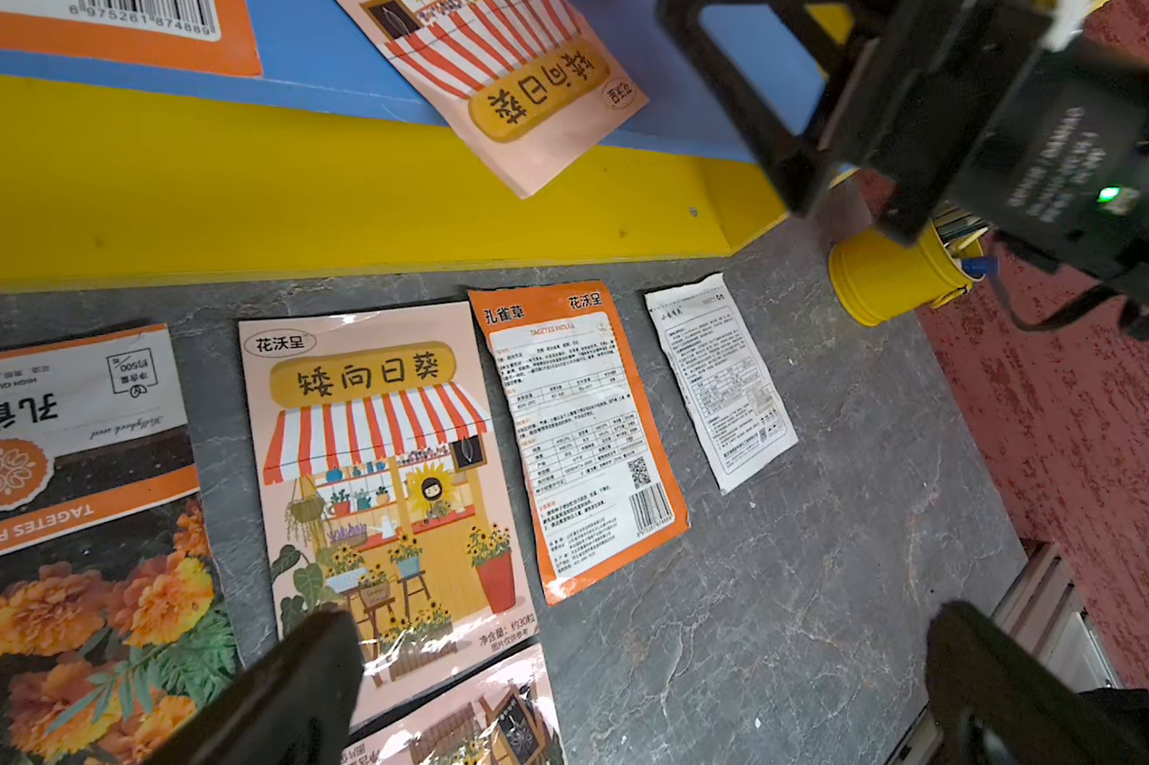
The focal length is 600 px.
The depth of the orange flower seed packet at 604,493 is 0.36 metres.
